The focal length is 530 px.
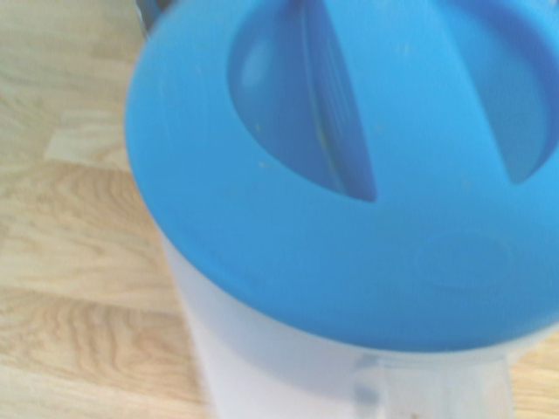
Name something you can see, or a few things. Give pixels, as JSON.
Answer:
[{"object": "blue lid", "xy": [288, 254]}]

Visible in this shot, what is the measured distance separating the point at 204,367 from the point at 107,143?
0.592 ft

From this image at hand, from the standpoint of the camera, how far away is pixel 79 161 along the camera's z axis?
389 millimetres

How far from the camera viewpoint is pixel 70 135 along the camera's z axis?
1.309 ft

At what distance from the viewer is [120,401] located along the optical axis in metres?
0.320

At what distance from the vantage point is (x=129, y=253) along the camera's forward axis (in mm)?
360

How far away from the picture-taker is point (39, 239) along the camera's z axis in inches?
14.28

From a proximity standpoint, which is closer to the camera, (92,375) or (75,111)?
(92,375)

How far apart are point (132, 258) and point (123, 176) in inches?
2.53

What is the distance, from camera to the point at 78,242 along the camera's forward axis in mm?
363

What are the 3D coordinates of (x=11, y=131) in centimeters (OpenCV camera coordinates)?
(-20.1, -5.5, 40.0)

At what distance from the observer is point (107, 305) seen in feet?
1.130

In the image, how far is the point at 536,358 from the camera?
33.6cm

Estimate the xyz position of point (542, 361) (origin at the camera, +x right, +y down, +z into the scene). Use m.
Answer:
(0.164, 0.099, 0.335)

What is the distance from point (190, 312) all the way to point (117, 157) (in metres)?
0.132

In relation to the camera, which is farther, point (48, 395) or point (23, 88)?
point (23, 88)

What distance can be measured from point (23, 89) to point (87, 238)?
0.143 metres
